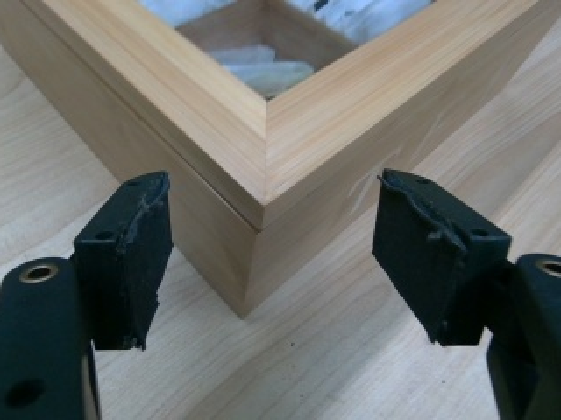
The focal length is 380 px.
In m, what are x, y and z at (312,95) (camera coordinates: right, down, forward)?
(0.009, -0.031, 0.105)

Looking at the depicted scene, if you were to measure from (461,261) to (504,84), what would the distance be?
218mm

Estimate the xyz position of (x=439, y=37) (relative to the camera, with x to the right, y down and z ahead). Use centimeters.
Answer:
(4.5, -4.9, 11.1)

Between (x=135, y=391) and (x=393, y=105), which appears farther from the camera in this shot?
(x=135, y=391)

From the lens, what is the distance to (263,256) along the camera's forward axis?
10.1 centimetres

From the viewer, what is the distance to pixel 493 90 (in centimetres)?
22.7

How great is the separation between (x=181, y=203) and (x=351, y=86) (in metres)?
0.061

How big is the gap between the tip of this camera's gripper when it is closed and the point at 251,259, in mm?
20

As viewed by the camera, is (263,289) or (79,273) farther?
(263,289)

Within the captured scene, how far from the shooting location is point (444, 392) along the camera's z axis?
153mm

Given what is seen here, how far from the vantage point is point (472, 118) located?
240 millimetres

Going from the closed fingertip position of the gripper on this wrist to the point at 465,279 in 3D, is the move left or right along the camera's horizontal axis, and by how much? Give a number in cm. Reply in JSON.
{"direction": "right", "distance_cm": 3.5}

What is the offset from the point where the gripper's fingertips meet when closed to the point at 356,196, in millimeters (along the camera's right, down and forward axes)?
(28, -7, 36)

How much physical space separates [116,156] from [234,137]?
0.286 feet

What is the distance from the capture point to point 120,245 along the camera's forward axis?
0.229 feet

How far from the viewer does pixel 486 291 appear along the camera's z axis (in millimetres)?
78

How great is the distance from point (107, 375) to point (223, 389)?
0.144ft

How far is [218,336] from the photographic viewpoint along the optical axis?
0.495ft

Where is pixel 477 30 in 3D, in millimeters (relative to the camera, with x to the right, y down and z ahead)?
(59, -54, 118)

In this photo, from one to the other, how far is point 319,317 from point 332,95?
0.095 m

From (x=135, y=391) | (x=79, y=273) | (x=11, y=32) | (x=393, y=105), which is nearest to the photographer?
(x=79, y=273)

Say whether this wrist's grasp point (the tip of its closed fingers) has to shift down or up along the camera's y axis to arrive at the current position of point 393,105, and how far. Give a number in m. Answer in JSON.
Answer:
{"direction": "up", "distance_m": 0.029}

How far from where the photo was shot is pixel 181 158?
9.3cm

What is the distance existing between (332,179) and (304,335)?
3.26 inches

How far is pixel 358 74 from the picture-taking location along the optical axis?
110 mm

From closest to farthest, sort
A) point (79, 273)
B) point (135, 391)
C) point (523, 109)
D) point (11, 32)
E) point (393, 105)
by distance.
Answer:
point (79, 273)
point (393, 105)
point (135, 391)
point (11, 32)
point (523, 109)

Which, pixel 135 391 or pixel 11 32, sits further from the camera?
pixel 11 32
